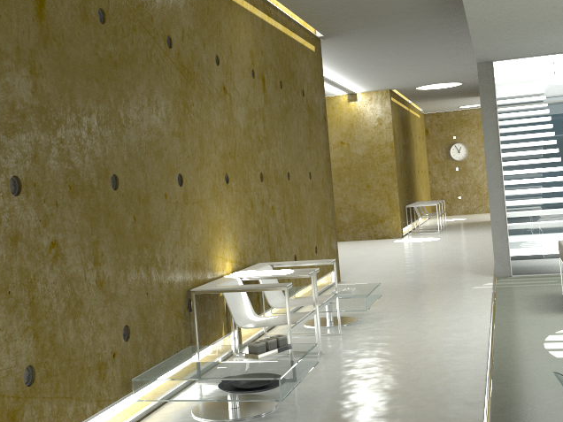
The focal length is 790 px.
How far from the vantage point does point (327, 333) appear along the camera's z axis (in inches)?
276

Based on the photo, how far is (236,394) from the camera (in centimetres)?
455

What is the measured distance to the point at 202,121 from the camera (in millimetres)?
6117

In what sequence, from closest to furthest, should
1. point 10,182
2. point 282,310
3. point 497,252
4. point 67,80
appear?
point 10,182
point 67,80
point 282,310
point 497,252

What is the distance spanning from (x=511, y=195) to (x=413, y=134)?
11880 mm

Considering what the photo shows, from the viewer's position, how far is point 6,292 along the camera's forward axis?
11.8 ft

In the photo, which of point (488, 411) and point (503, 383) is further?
point (503, 383)

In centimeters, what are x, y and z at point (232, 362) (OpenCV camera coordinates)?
(-30, 92, 484)

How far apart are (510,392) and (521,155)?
553cm

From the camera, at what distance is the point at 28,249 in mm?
3773

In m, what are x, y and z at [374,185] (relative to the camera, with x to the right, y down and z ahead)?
(2.05, -0.58, 17.48)

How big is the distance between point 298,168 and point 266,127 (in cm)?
123

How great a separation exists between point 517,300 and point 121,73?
501 cm

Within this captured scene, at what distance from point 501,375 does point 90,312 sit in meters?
2.69

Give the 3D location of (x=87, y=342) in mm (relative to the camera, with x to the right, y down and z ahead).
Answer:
(-1046, 708, 4246)

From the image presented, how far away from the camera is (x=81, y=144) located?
14.2 feet

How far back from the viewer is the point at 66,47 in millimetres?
4219

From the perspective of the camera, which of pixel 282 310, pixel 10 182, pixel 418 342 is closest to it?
pixel 10 182

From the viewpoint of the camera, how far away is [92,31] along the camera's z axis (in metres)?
4.50

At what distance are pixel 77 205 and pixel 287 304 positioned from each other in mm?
1772

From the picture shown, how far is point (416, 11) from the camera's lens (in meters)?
9.28

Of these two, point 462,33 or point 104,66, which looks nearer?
point 104,66
